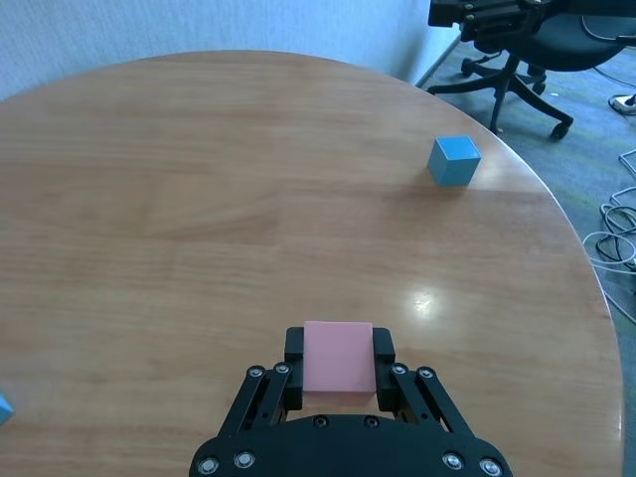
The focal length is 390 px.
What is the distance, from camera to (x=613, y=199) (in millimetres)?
1437

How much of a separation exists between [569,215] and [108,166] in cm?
150.9

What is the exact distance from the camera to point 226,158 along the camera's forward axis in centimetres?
35.8

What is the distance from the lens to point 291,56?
18.96 inches

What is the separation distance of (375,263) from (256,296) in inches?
3.50

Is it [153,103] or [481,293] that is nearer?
[481,293]

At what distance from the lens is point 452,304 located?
267 millimetres

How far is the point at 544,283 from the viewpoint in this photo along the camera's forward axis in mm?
280

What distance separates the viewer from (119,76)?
44.3 cm

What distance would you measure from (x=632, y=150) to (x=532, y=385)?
6.226 feet

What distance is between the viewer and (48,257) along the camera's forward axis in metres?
0.284

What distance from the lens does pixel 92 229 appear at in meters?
0.302

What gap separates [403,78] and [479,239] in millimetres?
1486

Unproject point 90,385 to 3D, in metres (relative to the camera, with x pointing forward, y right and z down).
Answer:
(0.228, -0.131, 0.084)

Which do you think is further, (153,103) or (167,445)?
(153,103)

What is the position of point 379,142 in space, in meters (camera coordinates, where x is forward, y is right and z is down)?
(0.378, 0.064, -0.097)

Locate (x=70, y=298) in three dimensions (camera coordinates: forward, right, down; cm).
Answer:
(26.3, -16.6, 3.8)

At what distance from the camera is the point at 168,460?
20.4cm

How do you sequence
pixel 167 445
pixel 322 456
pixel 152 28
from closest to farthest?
pixel 322 456
pixel 167 445
pixel 152 28

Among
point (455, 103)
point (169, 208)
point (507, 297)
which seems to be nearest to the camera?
point (507, 297)

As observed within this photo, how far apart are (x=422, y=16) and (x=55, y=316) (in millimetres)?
1641

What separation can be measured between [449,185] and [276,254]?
0.166 meters
